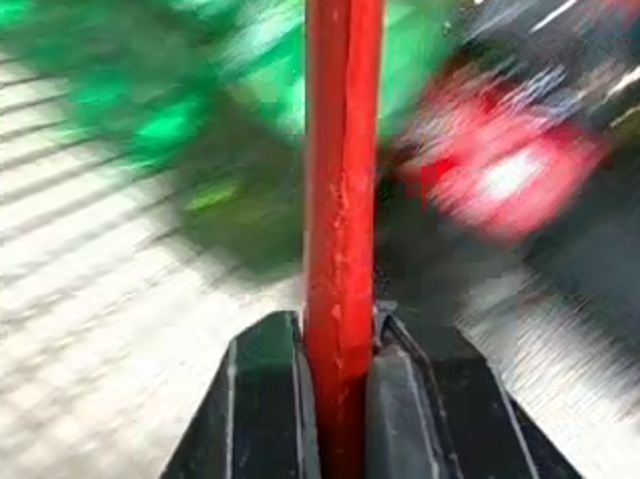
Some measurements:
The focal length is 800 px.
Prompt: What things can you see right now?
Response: I can see dark gripper fingers, a long red bar, a pale striped surface, and blurred green, red and dark objects.

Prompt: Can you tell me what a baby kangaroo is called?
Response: A joey

Prompt: Which one is closer up, the surface at (115, 75) or the surface at (334, 215)?
Response: the surface at (334, 215)

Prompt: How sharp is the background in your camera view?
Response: Very blurry, with motion blur

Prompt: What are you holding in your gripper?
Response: A long red bar

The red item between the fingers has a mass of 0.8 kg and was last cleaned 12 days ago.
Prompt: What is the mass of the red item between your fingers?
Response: Its mass is 0.8 kg.

